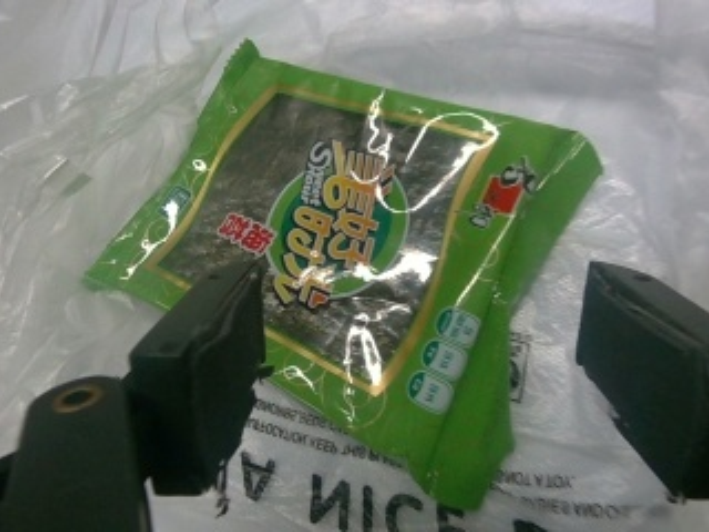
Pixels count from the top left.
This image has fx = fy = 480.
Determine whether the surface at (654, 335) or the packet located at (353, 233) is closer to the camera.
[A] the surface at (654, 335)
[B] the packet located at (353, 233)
A
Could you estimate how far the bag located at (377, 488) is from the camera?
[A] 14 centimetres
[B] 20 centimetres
A
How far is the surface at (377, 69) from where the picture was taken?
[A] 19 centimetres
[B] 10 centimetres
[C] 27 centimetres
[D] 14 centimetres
A
